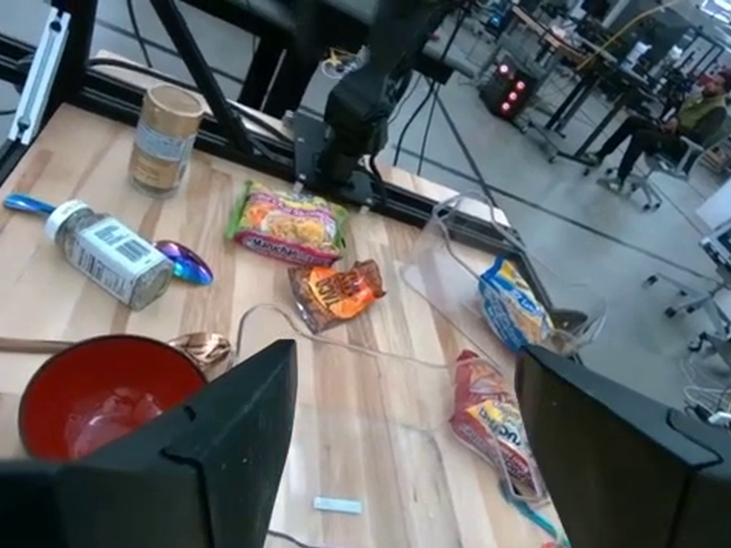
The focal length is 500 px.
Teleop here, how wide is the jar @ (105, 247) so I can set the jaws in cm?
Answer:
about 5.4 cm
how big is the jar @ (105, 247) lengthwise
In cm, please.
Answer:
about 11.3 cm
the depth at the white cap in cm?
Answer:
about 44.1 cm
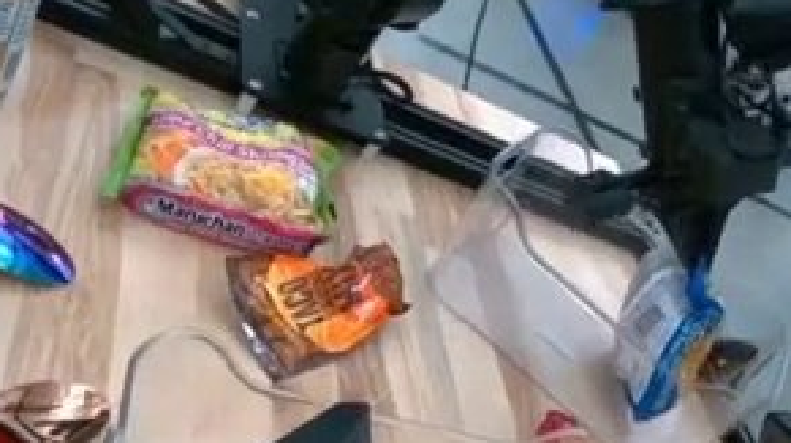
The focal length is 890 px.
how big is the packet @ (218, 169) lengthwise
In cm, please.
Answer:
about 13.7 cm
the depth at the packet @ (218, 169) in cm?
Answer:
about 54.6 cm
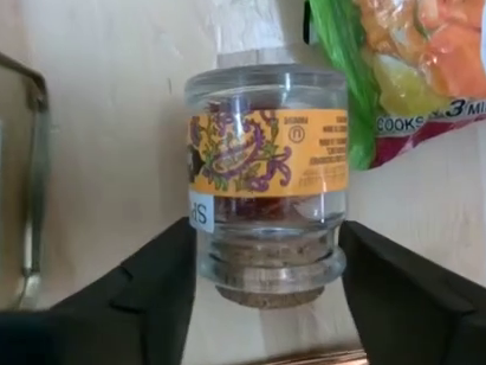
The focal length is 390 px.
how big is the spice jar @ (266, 133) lengthwise
In cm, please.
Answer:
about 5.4 cm
the depth at the spice jar @ (266, 133) in cm?
Answer:
about 8.3 cm
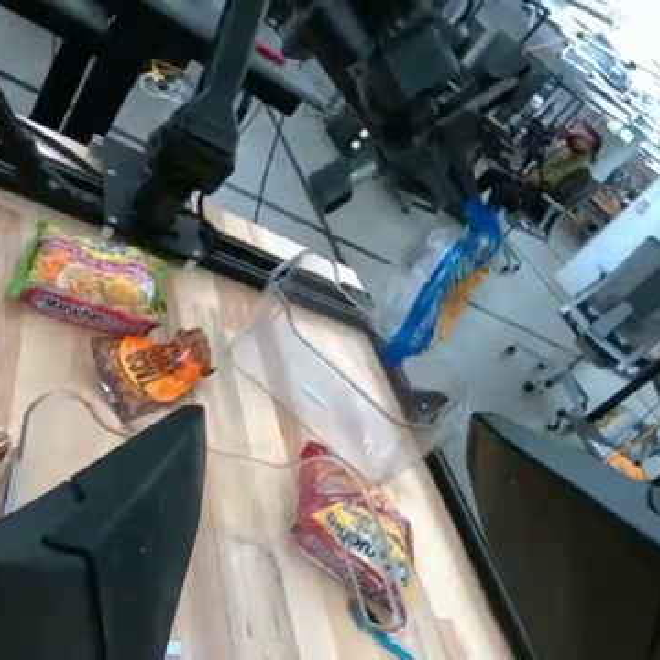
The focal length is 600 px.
the depth at the packet @ (90, 281) in cm?
Answer:
about 54.8 cm
